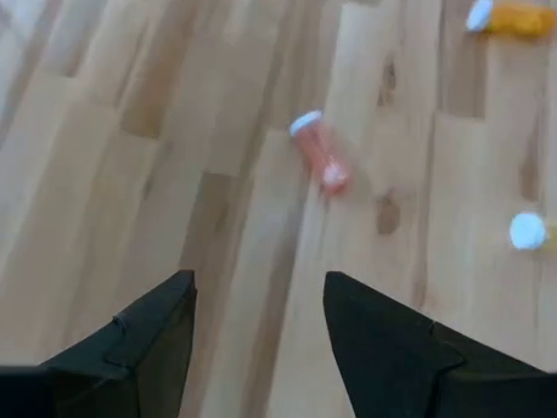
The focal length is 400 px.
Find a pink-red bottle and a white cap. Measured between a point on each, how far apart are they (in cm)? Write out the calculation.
Pink-red bottle: at (310, 133), depth ≈ 32.5 cm
White cap: at (527, 226), depth ≈ 28.6 cm
Gap across the image ≈ 17.0 cm
Depth gap = 32.5 − 28.6 = 3.9 cm
Total distance = √(gap across the image² + depth gap²) = √(17.0² + 3.9²) = 17.4 cm
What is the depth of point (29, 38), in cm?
36.7
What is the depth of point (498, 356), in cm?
6.3
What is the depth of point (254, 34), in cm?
35.7
